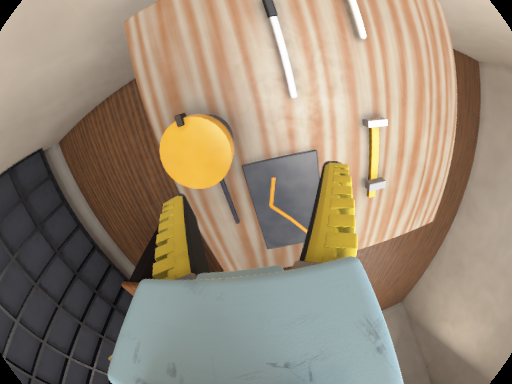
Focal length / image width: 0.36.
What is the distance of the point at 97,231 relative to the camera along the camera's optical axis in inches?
55.88

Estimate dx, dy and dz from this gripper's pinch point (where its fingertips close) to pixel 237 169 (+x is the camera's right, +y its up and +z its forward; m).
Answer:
(-0.038, 0.048, 0.241)

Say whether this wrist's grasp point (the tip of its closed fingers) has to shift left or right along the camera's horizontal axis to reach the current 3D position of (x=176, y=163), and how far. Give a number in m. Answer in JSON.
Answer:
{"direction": "left", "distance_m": 0.125}

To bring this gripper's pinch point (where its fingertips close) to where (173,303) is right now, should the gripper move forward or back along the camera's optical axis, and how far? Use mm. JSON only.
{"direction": "back", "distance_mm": 96}

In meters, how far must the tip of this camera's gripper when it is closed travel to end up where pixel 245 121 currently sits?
0.233

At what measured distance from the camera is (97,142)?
1.041 m

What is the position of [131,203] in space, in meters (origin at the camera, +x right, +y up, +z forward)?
(-1.090, -0.101, 1.338)

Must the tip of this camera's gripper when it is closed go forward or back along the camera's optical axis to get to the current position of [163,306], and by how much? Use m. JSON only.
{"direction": "back", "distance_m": 0.097}

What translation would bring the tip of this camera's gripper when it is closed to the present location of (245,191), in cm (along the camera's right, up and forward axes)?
(-2.2, 0.2, 26.8)

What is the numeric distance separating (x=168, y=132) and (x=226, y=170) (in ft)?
0.358

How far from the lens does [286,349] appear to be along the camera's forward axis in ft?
0.095

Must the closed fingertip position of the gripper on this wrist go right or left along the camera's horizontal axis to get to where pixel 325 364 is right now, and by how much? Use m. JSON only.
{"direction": "right", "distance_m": 0.016}

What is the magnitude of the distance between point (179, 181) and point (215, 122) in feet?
0.379

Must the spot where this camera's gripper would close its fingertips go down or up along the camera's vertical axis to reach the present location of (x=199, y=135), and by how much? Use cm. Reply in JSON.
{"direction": "up", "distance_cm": 8.3}

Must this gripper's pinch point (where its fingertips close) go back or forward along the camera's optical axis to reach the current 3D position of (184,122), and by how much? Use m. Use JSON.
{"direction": "forward", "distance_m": 0.097}

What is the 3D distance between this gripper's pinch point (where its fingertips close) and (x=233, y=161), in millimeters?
244

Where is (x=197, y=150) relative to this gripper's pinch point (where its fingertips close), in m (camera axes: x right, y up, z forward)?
(-0.086, 0.063, 0.118)

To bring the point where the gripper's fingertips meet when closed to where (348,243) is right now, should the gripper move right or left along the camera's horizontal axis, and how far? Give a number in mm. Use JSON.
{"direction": "right", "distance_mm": 37}

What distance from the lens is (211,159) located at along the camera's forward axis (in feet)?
0.874

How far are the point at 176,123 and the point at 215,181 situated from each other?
0.110 meters
